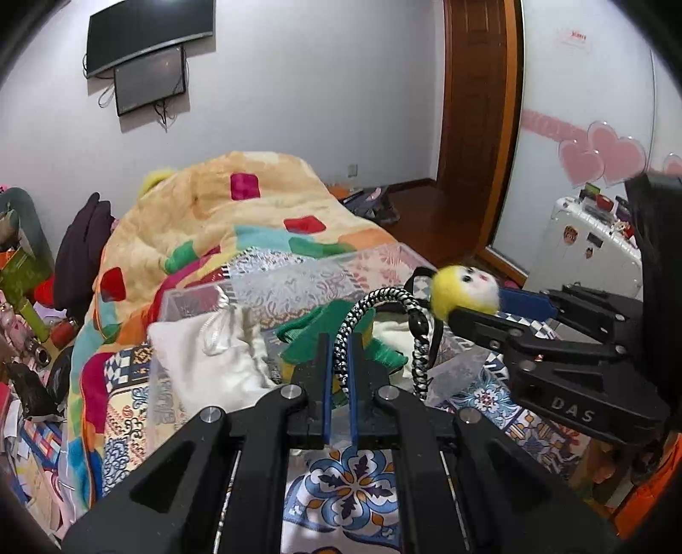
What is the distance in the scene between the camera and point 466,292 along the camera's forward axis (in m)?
0.143

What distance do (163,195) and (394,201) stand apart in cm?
165.4

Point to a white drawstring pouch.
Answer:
(204,358)

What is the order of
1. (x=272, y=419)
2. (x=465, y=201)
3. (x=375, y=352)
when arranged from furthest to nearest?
(x=465, y=201) → (x=375, y=352) → (x=272, y=419)

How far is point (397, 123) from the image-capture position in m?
1.725

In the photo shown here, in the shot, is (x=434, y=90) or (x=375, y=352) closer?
(x=375, y=352)

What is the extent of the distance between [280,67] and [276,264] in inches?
56.02

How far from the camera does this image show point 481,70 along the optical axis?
124.0cm

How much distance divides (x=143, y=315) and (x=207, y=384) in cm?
43.7

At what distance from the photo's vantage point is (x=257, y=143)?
1.339 metres

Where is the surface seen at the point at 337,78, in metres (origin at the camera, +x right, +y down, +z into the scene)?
(-0.027, -1.241, 1.311)

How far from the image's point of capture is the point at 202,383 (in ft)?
0.353

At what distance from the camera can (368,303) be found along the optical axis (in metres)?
0.135

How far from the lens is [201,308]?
0.732ft

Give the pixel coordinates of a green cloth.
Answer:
(332, 323)

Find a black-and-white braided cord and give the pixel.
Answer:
(385, 298)

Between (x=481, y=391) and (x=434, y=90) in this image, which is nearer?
(x=481, y=391)

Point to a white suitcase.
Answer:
[588, 251]

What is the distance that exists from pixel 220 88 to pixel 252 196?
0.958 m

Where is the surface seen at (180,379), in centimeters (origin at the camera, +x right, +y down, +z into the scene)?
(-8.3, 5.3, 10.7)

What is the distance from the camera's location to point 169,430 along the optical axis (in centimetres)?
11.3

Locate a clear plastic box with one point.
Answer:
[298, 277]
